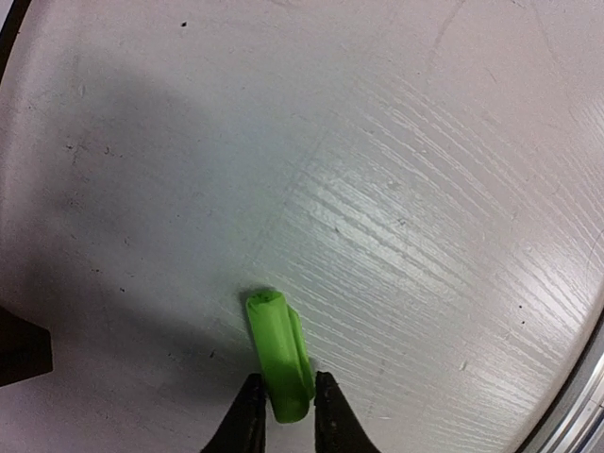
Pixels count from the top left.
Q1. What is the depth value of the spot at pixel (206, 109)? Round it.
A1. 0.09 metres.

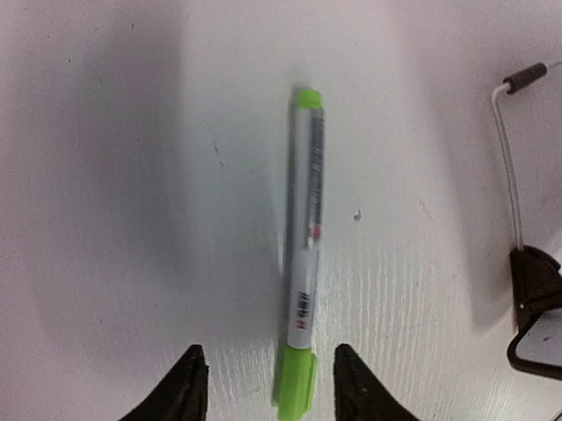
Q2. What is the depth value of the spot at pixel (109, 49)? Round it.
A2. 0.10 metres.

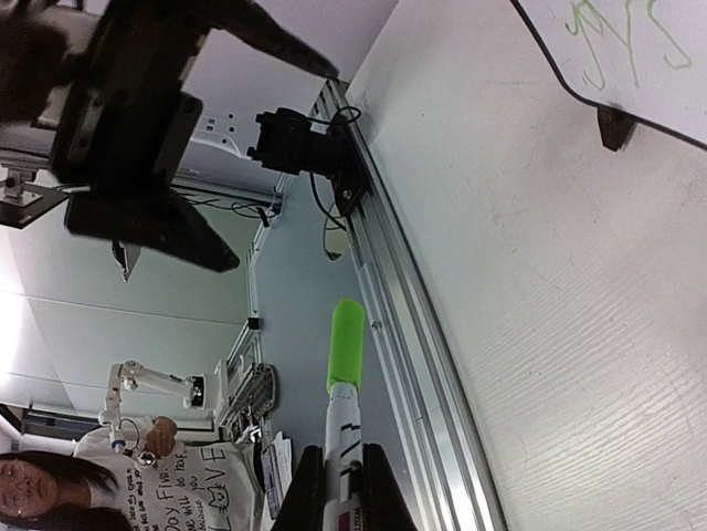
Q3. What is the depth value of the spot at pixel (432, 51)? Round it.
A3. 0.43 metres.

